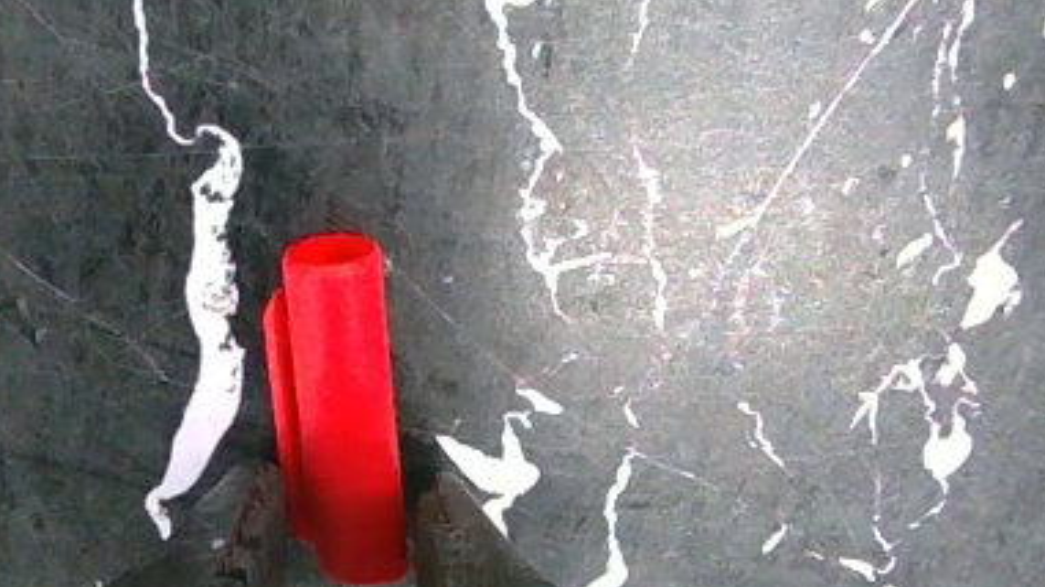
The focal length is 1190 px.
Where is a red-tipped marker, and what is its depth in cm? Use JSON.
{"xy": [330, 399], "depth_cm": 13.4}
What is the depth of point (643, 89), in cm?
12.8
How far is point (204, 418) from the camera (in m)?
0.145
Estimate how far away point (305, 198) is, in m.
0.133
